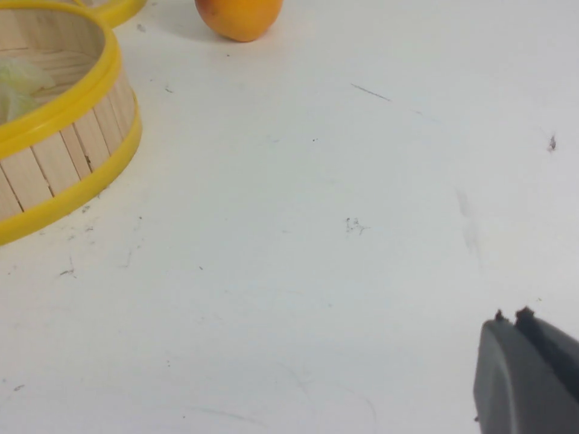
Tell me how far into the scene the spot at pixel [181, 23] sits, measured from the camera. Round it.
54 cm.
Work out how far the spot at pixel [280, 192] is from the spot at pixel [420, 221]. Round it.
9 cm.
Which sits further from the lens, the spot at pixel [280, 192] or the spot at pixel [406, 380]?
The spot at pixel [280, 192].
Estimate how far from the lens the spot at pixel [285, 327] is. Round it.
27 cm.
Which is farther out, the spot at pixel [420, 221] or the spot at pixel [426, 58]?
The spot at pixel [426, 58].
Estimate the camera's range to the spot at pixel [541, 287]. Round it.
27 cm.
Could you work out the distance between the spot at pixel [406, 380] and the spot at pixel [285, 327]? Round it.
6 cm.
